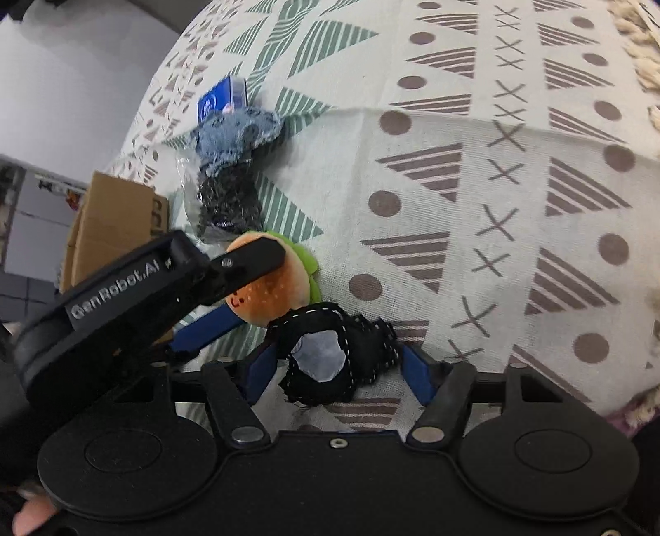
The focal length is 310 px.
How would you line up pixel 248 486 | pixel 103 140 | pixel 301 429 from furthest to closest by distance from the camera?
pixel 103 140 > pixel 301 429 > pixel 248 486

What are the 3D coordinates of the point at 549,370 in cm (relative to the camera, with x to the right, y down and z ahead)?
(8.7, 4.1, 10.1)

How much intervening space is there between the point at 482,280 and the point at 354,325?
0.060 m

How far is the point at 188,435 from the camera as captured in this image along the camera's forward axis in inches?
2.03

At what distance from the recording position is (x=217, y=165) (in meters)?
0.171

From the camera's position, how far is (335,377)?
0.128m

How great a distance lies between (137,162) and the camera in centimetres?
37.2

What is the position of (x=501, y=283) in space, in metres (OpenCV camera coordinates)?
(0.072, 0.005, 0.122)

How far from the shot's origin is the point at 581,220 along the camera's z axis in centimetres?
10.5

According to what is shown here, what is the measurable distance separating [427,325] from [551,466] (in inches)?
3.88

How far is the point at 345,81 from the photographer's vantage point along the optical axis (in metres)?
0.182

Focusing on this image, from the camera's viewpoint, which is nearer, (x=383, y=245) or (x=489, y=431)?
(x=489, y=431)

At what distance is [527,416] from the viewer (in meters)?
0.055

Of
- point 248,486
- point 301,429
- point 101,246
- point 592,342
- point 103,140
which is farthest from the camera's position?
point 103,140

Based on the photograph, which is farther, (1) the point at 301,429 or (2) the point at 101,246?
(2) the point at 101,246

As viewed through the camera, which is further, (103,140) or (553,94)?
(103,140)

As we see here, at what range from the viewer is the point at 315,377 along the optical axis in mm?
129

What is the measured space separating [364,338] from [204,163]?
152 millimetres

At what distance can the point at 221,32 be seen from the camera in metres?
0.334

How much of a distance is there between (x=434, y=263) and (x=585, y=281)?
74 mm

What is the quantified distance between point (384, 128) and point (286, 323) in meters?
0.116

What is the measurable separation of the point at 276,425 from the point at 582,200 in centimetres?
19.8

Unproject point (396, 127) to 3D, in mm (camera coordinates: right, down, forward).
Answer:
(32, -79, 154)
